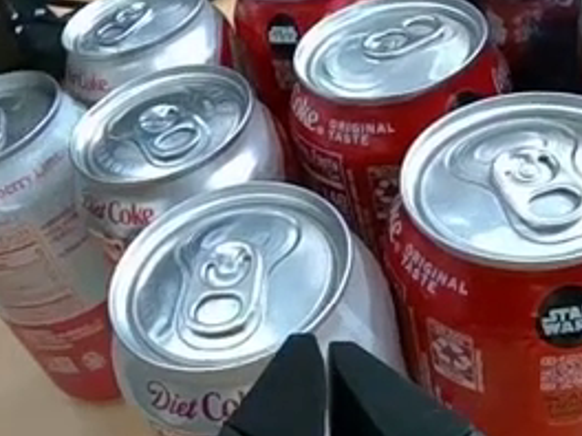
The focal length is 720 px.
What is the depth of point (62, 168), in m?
0.217
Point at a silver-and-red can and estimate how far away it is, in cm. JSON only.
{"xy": [397, 56], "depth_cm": 19.4}
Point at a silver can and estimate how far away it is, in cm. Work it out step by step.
Location: (177, 139)
Edge pixels: (79, 194), (258, 103)
Span in the image = sqrt((258 - 79)**2 + (194 - 103)**2) = 201 px
Real span ~ 5.4 cm
Depth = focal length * real span / span in the image = 720 * 5.4 / 201 = 19.3 cm
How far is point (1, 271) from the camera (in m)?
0.228
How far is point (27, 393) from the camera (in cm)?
30.8
